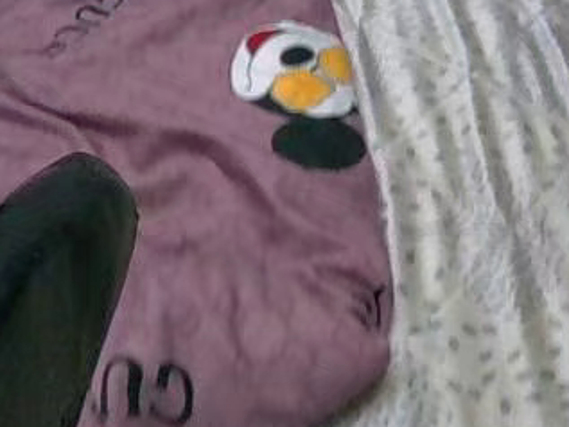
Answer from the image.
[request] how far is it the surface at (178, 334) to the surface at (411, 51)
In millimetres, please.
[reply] 301 millimetres
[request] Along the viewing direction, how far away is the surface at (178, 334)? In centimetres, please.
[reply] 31.6 centimetres
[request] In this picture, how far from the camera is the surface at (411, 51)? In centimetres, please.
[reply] 52.3 centimetres
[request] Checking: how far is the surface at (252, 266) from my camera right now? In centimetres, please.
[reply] 36.2 centimetres
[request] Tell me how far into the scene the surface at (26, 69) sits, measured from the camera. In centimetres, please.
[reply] 47.3 centimetres
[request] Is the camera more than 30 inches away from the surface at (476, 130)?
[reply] no
